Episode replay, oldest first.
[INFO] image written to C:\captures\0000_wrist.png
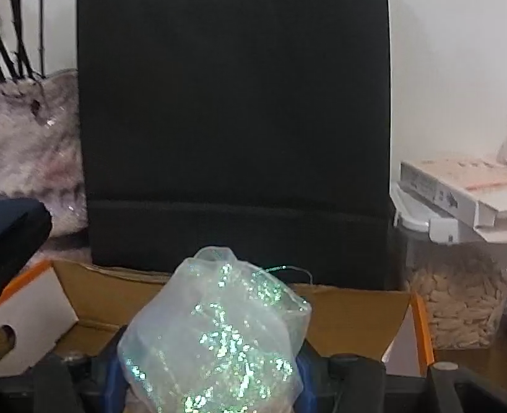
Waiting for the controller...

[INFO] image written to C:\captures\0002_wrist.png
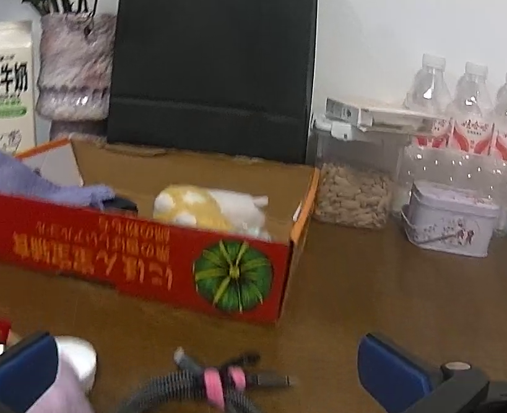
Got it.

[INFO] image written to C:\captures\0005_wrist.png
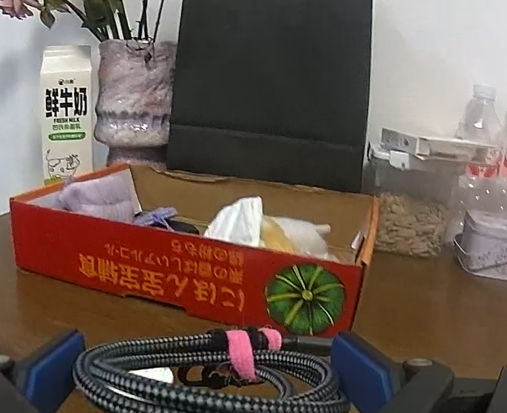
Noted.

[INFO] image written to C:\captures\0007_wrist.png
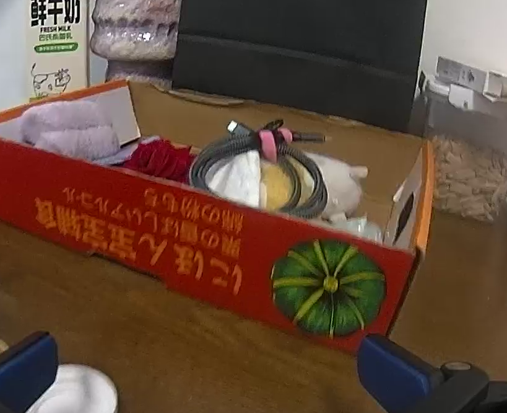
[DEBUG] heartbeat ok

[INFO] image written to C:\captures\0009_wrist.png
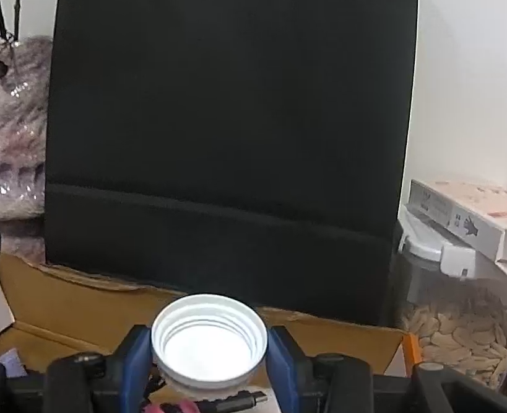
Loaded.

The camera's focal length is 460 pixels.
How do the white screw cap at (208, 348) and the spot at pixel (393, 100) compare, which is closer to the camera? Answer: white screw cap at (208, 348)
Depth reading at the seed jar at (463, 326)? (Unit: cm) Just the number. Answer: 28.6
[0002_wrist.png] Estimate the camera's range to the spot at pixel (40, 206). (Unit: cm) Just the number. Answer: 34.1
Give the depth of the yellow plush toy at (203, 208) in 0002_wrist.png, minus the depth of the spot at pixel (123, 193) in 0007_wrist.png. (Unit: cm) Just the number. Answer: 15.5
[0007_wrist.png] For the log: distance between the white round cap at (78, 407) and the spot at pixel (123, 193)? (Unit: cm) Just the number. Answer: 12.4
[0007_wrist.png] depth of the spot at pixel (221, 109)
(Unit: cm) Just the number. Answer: 45.5
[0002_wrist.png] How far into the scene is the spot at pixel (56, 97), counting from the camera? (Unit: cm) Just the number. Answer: 55.6
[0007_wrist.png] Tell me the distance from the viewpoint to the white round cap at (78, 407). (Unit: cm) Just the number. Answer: 16.3
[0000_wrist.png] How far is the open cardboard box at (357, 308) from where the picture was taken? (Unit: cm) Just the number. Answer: 33.4
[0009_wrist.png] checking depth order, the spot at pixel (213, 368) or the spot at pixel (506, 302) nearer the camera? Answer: spot at pixel (213, 368)
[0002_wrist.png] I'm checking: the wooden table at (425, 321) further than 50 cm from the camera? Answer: No
